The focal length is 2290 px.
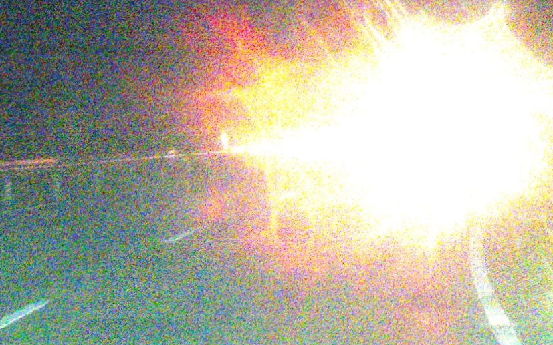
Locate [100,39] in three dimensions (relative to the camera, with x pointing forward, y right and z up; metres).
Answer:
(60.46, -4.63, 3.51)

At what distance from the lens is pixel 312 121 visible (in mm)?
31344

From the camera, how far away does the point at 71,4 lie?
5976cm

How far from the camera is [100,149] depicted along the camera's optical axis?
2370 inches

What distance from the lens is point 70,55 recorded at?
197 feet

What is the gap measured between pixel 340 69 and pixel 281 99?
2.99 feet

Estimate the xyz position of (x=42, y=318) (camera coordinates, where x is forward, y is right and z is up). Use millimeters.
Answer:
(16588, -1688, -1051)

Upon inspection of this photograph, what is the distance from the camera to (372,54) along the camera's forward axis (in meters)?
31.2

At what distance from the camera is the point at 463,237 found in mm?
31127

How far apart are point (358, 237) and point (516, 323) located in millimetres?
15042

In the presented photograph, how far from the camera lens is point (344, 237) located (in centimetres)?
3127

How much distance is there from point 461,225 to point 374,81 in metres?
2.30

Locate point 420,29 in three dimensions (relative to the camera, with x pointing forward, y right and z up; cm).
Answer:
(3122, 196, 194)

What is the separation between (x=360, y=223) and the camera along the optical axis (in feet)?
102

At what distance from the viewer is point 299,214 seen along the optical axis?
3142 cm
